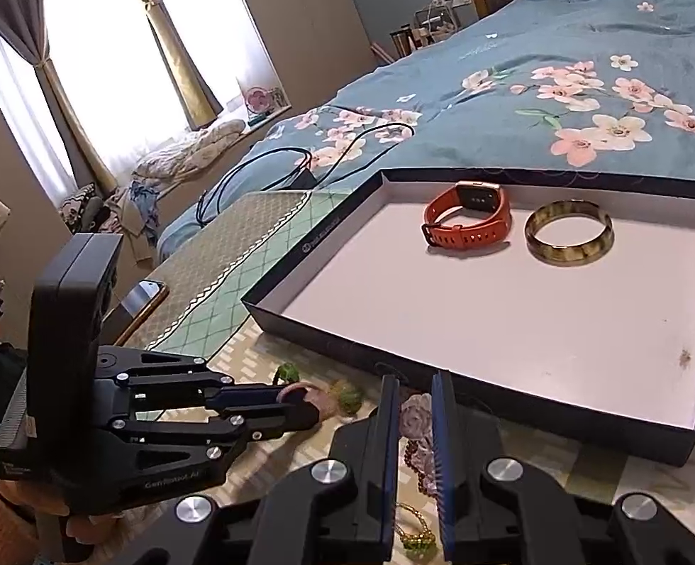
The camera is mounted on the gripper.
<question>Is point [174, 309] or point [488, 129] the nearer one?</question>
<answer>point [174, 309]</answer>
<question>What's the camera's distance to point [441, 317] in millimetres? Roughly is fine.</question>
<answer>265</answer>
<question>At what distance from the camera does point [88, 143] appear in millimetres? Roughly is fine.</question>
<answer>2006</answer>
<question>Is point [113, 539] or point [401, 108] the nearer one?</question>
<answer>point [113, 539]</answer>
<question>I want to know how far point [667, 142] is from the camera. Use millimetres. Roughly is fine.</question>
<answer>417</answer>
